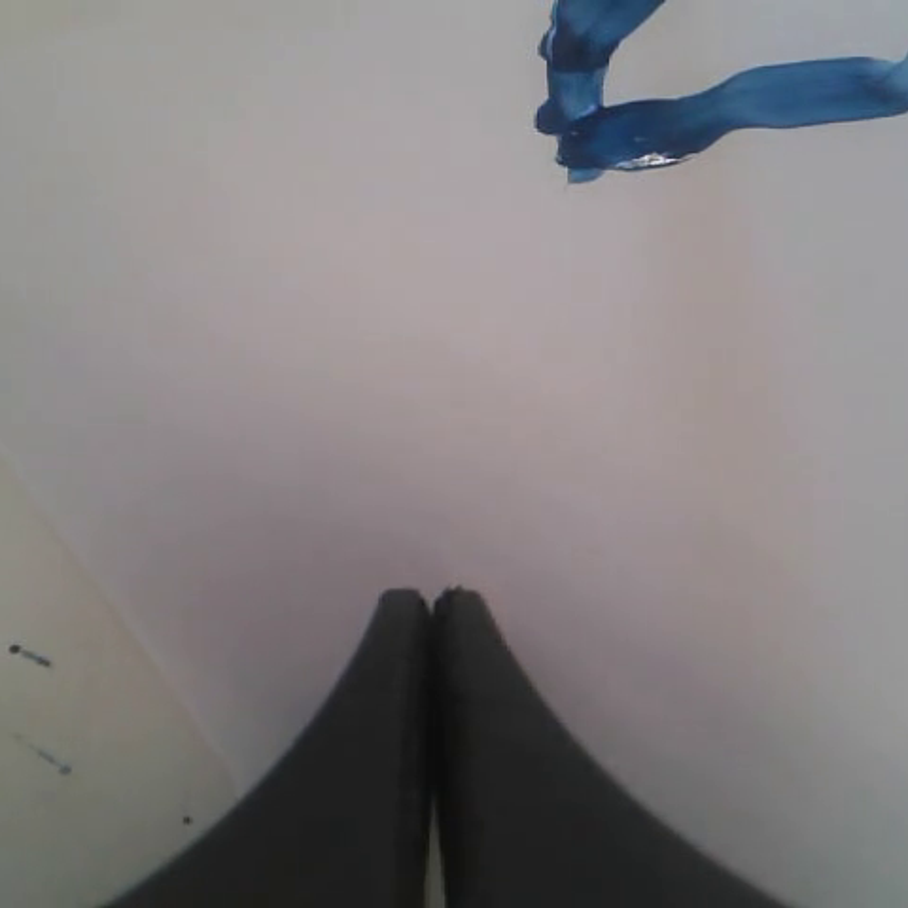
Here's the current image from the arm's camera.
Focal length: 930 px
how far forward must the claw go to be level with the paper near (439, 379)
approximately 46mm
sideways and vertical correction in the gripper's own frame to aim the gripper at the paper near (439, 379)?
right: 2mm / up: 23mm
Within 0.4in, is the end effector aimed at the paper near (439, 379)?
no
